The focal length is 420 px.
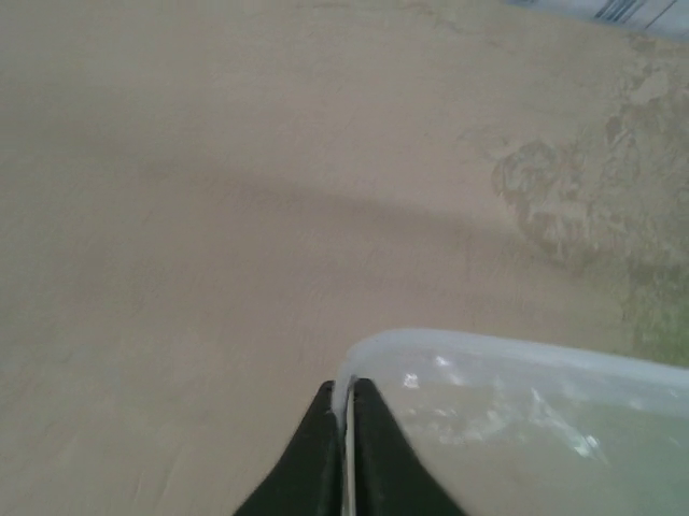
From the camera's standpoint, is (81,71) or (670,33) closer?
(81,71)

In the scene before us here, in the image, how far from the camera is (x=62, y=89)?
0.203 metres

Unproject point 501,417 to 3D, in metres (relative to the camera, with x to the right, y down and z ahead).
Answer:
(0.077, 0.078, 0.200)

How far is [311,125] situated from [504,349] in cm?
15.6

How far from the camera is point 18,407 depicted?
0.159 meters

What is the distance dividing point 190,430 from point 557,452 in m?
0.172

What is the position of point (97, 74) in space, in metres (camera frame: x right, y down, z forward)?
(-0.123, -0.091, 0.210)

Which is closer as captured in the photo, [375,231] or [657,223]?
[375,231]

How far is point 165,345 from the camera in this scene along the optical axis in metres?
0.178

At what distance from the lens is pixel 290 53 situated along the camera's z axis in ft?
0.792

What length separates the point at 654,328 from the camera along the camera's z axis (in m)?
0.239

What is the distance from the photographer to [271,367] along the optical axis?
18.5 centimetres

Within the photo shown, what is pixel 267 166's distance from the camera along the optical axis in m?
0.215

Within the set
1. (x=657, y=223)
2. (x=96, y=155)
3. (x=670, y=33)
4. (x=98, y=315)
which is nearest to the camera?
(x=98, y=315)

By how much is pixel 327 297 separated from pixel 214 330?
0.176 feet

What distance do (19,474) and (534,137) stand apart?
0.308 m

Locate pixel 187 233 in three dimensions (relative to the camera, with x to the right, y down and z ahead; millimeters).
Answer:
(-71, -10, 195)

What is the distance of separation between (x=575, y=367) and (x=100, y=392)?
22.5 centimetres

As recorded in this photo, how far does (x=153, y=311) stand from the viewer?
181 millimetres

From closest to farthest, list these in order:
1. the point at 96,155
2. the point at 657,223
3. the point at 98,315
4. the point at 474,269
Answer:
the point at 98,315
the point at 96,155
the point at 474,269
the point at 657,223

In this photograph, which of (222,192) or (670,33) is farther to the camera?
(670,33)

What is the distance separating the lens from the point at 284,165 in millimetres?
218

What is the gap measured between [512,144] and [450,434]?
0.572 feet
